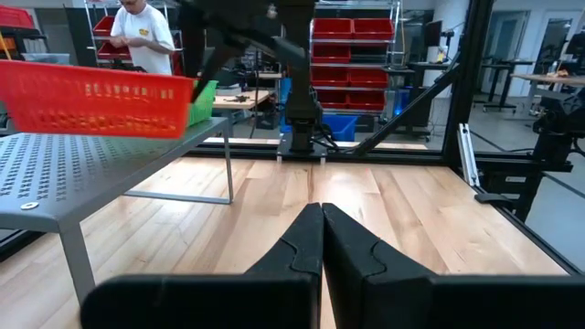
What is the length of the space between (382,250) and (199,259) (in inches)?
14.56

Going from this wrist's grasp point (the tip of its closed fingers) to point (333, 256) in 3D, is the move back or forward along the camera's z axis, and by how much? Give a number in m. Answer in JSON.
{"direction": "back", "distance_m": 0.027}

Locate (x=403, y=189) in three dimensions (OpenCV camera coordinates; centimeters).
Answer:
(21.9, 4.5, 59.6)

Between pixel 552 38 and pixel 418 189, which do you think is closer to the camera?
pixel 418 189

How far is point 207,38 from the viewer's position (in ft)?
0.996

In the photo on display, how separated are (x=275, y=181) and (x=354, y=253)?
22.16 inches

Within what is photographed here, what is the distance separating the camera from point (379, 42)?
3.546 m

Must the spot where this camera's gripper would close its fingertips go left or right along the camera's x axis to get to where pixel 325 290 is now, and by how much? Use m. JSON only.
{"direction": "right", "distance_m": 0.025}

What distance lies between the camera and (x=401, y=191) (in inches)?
23.26

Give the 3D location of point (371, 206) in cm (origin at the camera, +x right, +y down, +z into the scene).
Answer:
(13.7, 7.1, 52.8)

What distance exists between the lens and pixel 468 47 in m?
0.623

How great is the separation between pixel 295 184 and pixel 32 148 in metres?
0.419

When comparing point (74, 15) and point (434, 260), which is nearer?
point (434, 260)

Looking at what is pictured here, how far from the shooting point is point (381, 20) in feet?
11.534

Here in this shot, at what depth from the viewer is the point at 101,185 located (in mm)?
239

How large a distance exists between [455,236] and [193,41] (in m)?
0.440

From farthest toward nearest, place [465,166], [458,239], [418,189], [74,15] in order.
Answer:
[74,15], [465,166], [418,189], [458,239]

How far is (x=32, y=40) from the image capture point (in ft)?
7.711

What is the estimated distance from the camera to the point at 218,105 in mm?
1917

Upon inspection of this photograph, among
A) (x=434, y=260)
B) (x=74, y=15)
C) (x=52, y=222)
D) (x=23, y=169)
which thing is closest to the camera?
(x=52, y=222)

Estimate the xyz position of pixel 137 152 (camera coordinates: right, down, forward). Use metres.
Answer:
(-0.170, -0.016, 0.319)

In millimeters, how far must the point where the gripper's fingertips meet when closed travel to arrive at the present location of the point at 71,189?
222

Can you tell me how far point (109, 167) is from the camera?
0.275m

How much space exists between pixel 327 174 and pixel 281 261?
0.609m

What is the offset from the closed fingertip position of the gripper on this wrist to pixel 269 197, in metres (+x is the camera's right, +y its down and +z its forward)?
(-0.059, 0.039, 0.450)

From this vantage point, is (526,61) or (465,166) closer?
(465,166)

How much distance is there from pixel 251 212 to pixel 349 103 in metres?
3.431
